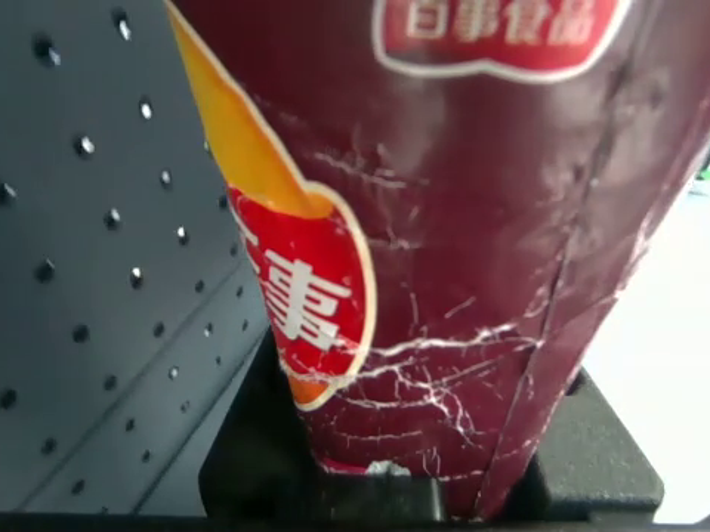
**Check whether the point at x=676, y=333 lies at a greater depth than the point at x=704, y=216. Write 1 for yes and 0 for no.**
0

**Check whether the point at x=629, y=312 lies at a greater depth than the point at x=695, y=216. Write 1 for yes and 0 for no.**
0

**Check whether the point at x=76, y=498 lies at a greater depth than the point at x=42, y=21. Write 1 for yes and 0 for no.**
1

